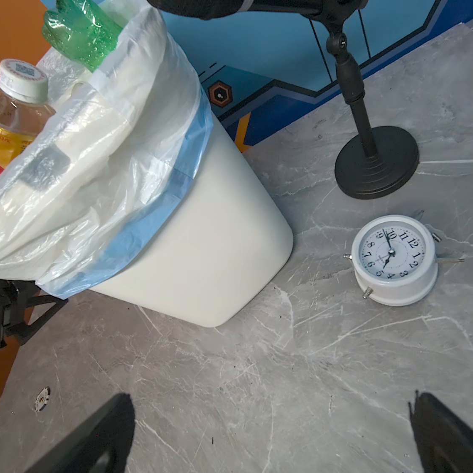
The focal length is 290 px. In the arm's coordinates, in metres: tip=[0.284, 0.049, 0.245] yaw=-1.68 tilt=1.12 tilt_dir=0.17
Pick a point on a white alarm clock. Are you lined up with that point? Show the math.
White alarm clock: at (392, 255)
Where the gripper would land, going straight down: (393, 430)
Gap right in the picture: about 0.040 m
Gap up in the picture: about 0.144 m
Picture right, in the arm's axes = (cos(yaw), sin(yaw)) = (cos(-1.68), sin(-1.68)) = (-0.109, -0.994)
Picture up, in the arm's axes = (-sin(yaw), cos(yaw)) = (0.994, -0.109)
Move = gap right * picture right + gap up * picture up = 0.040 * (-0.109, -0.994) + 0.144 * (0.994, -0.109) = (0.139, -0.055) m
New position = tip + move = (0.284, 0.049) + (0.139, -0.055) = (0.423, -0.006) m
Distance to move = sqrt(0.139^2 + (-0.055)^2) = 0.149 m
Lined up (within 0.02 m)? 0.149 >= 0.02, so no
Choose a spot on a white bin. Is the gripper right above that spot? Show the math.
White bin: at (220, 248)
Where the gripper would land, going straight down: (393, 430)
Gap right in the picture: about -0.120 m
Gap up in the picture: about 0.156 m
Picture right, in the arm's axes = (cos(yaw), sin(yaw)) = (cos(-1.68), sin(-1.68)) = (-0.109, -0.994)
Picture up, in the arm's axes = (-sin(yaw), cos(yaw)) = (0.994, -0.109)
Move = gap right * picture right + gap up * picture up = -0.120 * (-0.109, -0.994) + 0.156 * (0.994, -0.109) = (0.168, 0.102) m
New position = tip + move = (0.284, 0.049) + (0.168, 0.102) = (0.452, 0.151) m
Distance to move = sqrt(0.168^2 + 0.102^2) = 0.197 m
Lined up (within 0.02 m)? 0.197 >= 0.02, so no
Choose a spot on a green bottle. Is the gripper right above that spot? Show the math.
Green bottle: at (80, 30)
Where the gripper would land, going straight down: (393, 430)
Gap right in the picture: about -0.165 m
Gap up in the picture: about 0.305 m
Picture right, in the arm's axes = (cos(yaw), sin(yaw)) = (cos(-1.68), sin(-1.68)) = (-0.109, -0.994)
Picture up, in the arm's axes = (-sin(yaw), cos(yaw)) = (0.994, -0.109)
Move = gap right * picture right + gap up * picture up = -0.165 * (-0.109, -0.994) + 0.305 * (0.994, -0.109) = (0.321, 0.131) m
New position = tip + move = (0.284, 0.049) + (0.321, 0.131) = (0.605, 0.180) m
Distance to move = sqrt(0.321^2 + 0.131^2) = 0.347 m
Lined up (within 0.02 m)? 0.347 >= 0.02, so no
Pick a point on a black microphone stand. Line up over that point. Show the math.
Black microphone stand: at (378, 159)
Where the gripper would land, going straight down: (393, 430)
Gap right in the picture: about 0.053 m, ignoring height (the point only appears left of the landing spot because of the viewpoint)
Gap up in the picture: about 0.295 m
Picture right, in the arm's axes = (cos(yaw), sin(yaw)) = (cos(-1.68), sin(-1.68)) = (-0.109, -0.994)
Picture up, in the arm's axes = (-sin(yaw), cos(yaw)) = (0.994, -0.109)
Move = gap right * picture right + gap up * picture up = 0.053 * (-0.109, -0.994) + 0.295 * (0.994, -0.109) = (0.287, -0.085) m
New position = tip + move = (0.284, 0.049) + (0.287, -0.085) = (0.571, -0.036) m
Distance to move = sqrt(0.287^2 + (-0.085)^2) = 0.299 m
Lined up before moving (within 0.02 m)? 0.299 >= 0.02, so no
